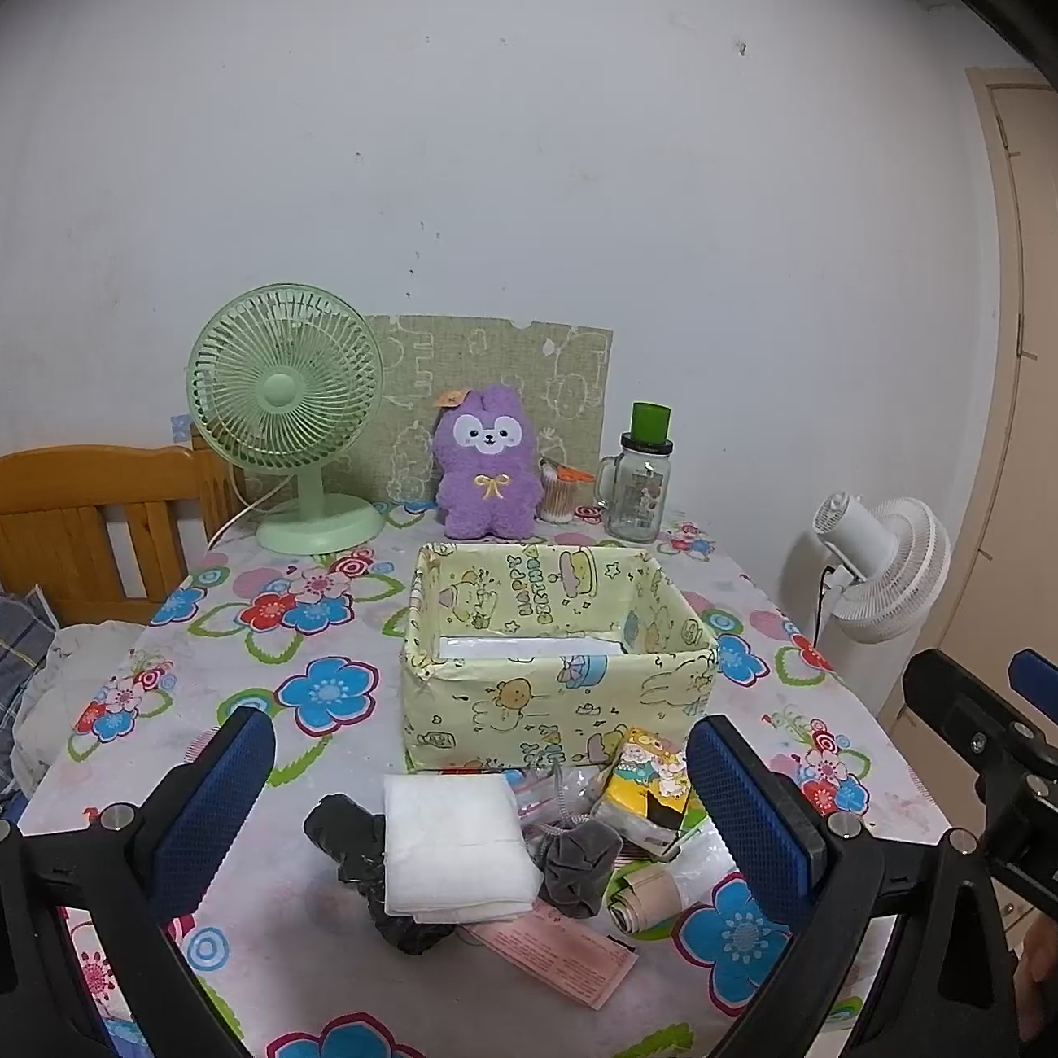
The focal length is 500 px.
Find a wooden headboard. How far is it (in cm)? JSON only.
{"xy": [66, 521], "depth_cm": 68.4}
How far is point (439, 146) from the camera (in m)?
0.522
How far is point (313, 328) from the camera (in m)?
0.451
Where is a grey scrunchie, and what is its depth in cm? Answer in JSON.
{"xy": [574, 863], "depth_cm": 21.6}
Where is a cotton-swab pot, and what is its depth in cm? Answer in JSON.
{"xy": [559, 492], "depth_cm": 69.5}
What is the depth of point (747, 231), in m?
0.592
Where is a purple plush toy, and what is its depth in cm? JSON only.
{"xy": [488, 464], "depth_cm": 63.3}
